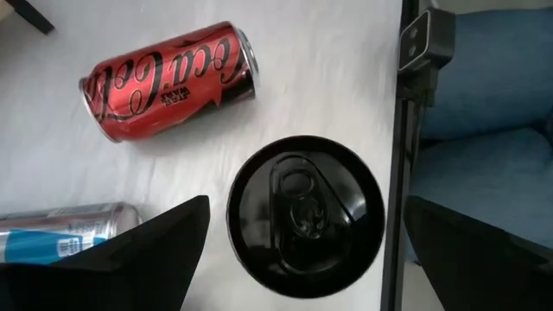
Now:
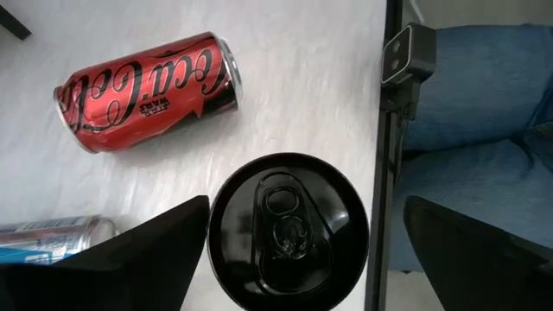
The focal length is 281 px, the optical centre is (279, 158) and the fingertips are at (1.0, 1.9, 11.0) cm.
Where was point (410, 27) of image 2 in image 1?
[429, 11]
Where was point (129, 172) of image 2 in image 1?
[149, 161]
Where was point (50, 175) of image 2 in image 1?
[75, 164]
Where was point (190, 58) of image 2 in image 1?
[208, 47]
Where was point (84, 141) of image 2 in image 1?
[108, 130]
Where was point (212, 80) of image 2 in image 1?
[231, 69]
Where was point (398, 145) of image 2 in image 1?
[415, 134]
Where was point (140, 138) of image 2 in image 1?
[161, 127]
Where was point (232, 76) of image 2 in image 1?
[250, 65]
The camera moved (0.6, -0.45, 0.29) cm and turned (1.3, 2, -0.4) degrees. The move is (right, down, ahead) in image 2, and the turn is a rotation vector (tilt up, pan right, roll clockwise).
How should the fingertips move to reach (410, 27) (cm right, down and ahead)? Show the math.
Match in image 1: (429, 11)
Lens distortion: small
Corrected for the turn = (429, 11) rotated by (-1.3, -2, 0.4) degrees = (416, 23)
Parallax in x = 416 − 410 = 6 px, too small to triangulate
Estimated depth ≈ 23.8 cm
Right of the camera ≈ 11.3 cm
Down from the camera ≈ -11.3 cm
From the fingertips = (right, down, depth) − fingertips = (11.3, -11.3, 23.8) − (1.0, 1.9, 11.0) = (10.3, -13.2, 12.8) cm
Between the fingers? no
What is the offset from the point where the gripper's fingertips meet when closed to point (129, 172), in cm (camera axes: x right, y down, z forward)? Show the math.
Match in image 1: (149, 161)
Lens distortion: small
Corrected for the turn = (149, 161) rotated by (-1.3, -2, 0.4) degrees = (137, 167)
Parallax in x = 137 − 129 = 8 px, too small to triangulate
Estimated depth ≈ 23.6 cm
Right of the camera = (x − centre x) × depth / focal length = (129 − 279) × 23.6 / 281 = -12.6 cm
Down from the camera = (y − centre y) × depth / focal length = (172 − 158) × 23.6 / 281 = 1.2 cm
From the fingertips = (right, down, depth) − fingertips = (-12.6, 1.2, 23.6) − (1.0, 1.9, 11.0) = (-13.6, -0.7, 12.6) cm
Between the fingers? no
